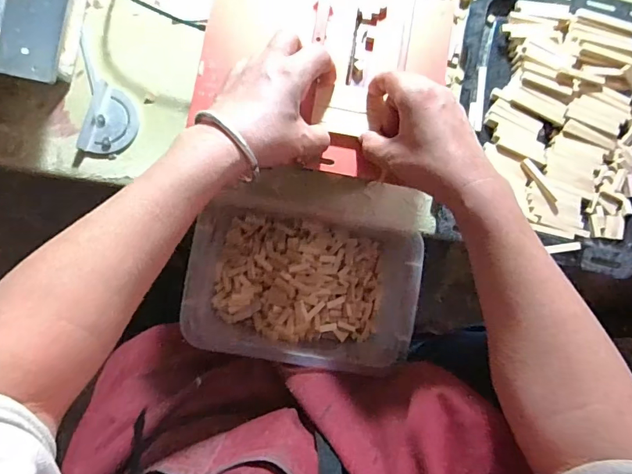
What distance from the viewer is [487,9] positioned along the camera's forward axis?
55.3 centimetres

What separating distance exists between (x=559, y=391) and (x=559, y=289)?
0.068 meters

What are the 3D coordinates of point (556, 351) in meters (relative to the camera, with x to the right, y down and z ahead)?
(0.163, 0.077, 0.298)

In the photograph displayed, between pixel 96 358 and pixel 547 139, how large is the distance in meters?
0.547

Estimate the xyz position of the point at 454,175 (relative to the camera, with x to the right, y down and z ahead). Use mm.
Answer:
(104, -47, 329)

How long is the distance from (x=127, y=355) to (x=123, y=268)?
39.9 centimetres

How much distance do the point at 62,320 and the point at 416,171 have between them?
0.268 m

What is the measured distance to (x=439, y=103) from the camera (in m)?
0.339

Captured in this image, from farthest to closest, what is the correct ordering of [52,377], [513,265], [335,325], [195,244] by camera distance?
[335,325]
[195,244]
[513,265]
[52,377]

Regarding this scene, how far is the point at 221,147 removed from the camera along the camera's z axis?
31.1 cm

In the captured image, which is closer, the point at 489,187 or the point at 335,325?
the point at 489,187

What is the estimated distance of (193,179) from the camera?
0.996ft

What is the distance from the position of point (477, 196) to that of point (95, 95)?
453 mm

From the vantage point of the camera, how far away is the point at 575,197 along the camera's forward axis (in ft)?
1.765

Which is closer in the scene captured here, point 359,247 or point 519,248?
point 519,248

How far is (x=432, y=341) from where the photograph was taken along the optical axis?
0.534 m

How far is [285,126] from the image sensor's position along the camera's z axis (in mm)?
342

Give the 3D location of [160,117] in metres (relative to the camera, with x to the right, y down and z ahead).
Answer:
(-0.194, -0.149, 0.539)

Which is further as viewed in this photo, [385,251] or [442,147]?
[385,251]

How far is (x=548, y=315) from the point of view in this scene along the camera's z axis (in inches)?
11.92

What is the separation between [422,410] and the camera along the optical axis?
0.383 metres

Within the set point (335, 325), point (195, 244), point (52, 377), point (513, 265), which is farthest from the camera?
point (335, 325)

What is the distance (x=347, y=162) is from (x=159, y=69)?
291mm
